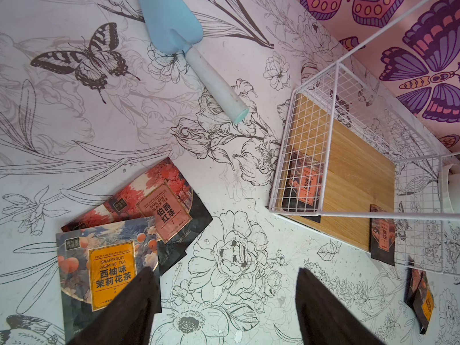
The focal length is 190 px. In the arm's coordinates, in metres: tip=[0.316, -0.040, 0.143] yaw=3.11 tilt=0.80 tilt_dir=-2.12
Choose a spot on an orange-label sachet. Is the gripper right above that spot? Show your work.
Orange-label sachet: at (110, 268)
Where the gripper would land: (173, 242)
Gap right in the image ~ -0.056 m
Gap up in the image ~ -0.018 m
Image right, in the arm's axes = (cos(yaw), sin(yaw)) = (cos(3.11), sin(3.11)) = (-1.000, 0.032)
Image up, in the arm's axes = (-sin(yaw), cos(yaw)) = (-0.032, -1.000)
Move = gap right * image right + gap up * image up = -0.056 * (-1.000, 0.032) + (-0.018) * (-0.032, -1.000) = (0.057, 0.016) m
Goal = tip + move = (0.316, -0.040) + (0.057, 0.016) = (0.373, -0.024) m
Length of the move = sqrt(0.057**2 + 0.016**2) = 0.059 m
Lined up (within 0.02 m)? 0.059 >= 0.02, so no
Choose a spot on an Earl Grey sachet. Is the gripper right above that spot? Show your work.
Earl Grey sachet: at (163, 205)
Where the gripper would land: (173, 242)
Gap right in the image ~ -0.013 m
Gap up in the image ~ 0.036 m
Image right, in the arm's axes = (cos(yaw), sin(yaw)) = (cos(3.11), sin(3.11)) = (-1.000, 0.032)
Image up, in the arm's axes = (-sin(yaw), cos(yaw)) = (-0.032, -1.000)
Move = gap right * image right + gap up * image up = -0.013 * (-1.000, 0.032) + 0.036 * (-0.032, -1.000) = (0.012, -0.036) m
Goal = tip + move = (0.316, -0.040) + (0.012, -0.036) = (0.328, -0.076) m
Length of the move = sqrt(0.012**2 + (-0.036)**2) = 0.038 m
Lined up (within 0.02 m)? 0.038 >= 0.02, so no
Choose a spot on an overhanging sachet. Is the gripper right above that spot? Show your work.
Overhanging sachet: at (383, 236)
Where the gripper would land: (173, 242)
Gap right in the image ~ 0.379 m
Gap up in the image ~ -0.013 m (as if seen from straight overhead; perspective puts the point's pixel above the landing spot)
Image right, in the arm's axes = (cos(yaw), sin(yaw)) = (cos(3.11), sin(3.11)) = (-1.000, 0.032)
Image up, in the arm's axes = (-sin(yaw), cos(yaw)) = (-0.032, -1.000)
Move = gap right * image right + gap up * image up = 0.379 * (-1.000, 0.032) + (-0.013) * (-0.032, -1.000) = (-0.379, 0.025) m
Goal = tip + move = (0.316, -0.040) + (-0.379, 0.025) = (-0.063, -0.015) m
Length of the move = sqrt((-0.379)**2 + 0.025**2) = 0.380 m
Lined up (within 0.02 m)? 0.380 >= 0.02, so no
